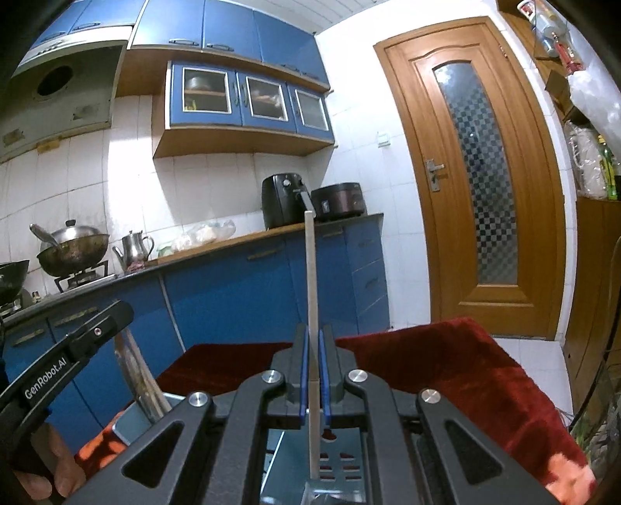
Which is at a greater distance from the camera, the surface at (464, 175) or the light blue plastic utensil holder at (342, 458)? the surface at (464, 175)
how far away is the surface at (188, 151) from the camera in this shot
Use inches. 39.6 inches
Ranking the surface at (484, 388) and the surface at (295, 218) by distance from the camera, which comes out farther? the surface at (295, 218)
I want to know how far the surface at (340, 211) is from the camera. Use inches. 51.3 inches
What's the distance to the surface at (299, 87) from the camera position in inches? 47.1 inches
distance from camera to the surface at (469, 232) in inches? 42.5 inches
